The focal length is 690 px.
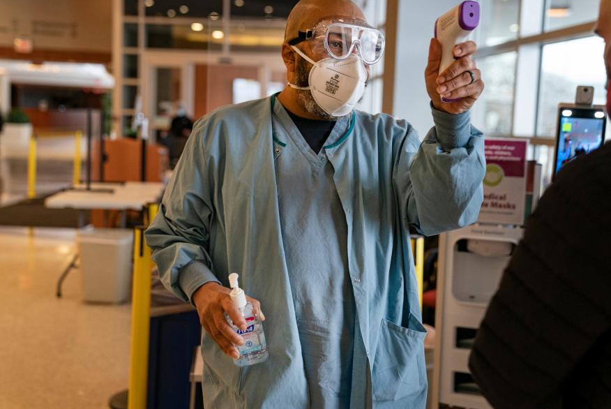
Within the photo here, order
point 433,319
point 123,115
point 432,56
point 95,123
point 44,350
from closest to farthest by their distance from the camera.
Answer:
1. point 432,56
2. point 433,319
3. point 44,350
4. point 95,123
5. point 123,115

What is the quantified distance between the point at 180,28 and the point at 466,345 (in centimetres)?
1201

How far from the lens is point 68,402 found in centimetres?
377

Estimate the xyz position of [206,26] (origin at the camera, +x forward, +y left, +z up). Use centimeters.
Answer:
(1351, 194, 347)

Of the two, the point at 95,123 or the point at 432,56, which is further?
the point at 95,123

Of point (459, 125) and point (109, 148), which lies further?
point (109, 148)

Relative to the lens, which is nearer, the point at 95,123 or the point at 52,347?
the point at 52,347

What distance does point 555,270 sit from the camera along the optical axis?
913 mm

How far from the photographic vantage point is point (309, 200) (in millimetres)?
1582

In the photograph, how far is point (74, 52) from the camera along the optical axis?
50.3ft

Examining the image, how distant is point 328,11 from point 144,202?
395 centimetres

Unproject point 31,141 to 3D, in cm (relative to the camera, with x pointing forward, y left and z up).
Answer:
(1091, 431, 99)

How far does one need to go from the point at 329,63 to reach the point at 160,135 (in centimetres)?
1135

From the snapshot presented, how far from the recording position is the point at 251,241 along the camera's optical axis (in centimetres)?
156

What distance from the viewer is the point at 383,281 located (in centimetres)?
159

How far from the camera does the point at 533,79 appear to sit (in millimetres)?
3842

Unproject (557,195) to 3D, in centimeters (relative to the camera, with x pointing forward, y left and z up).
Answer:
(92, -34, 1)

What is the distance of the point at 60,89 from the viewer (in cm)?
4907

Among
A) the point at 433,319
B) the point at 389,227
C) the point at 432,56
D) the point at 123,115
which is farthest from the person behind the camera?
the point at 123,115

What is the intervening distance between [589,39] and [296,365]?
2.39 metres

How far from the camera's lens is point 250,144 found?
1626 mm

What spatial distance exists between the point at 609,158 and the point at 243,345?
865 mm

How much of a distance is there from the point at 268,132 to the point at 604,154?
86 cm
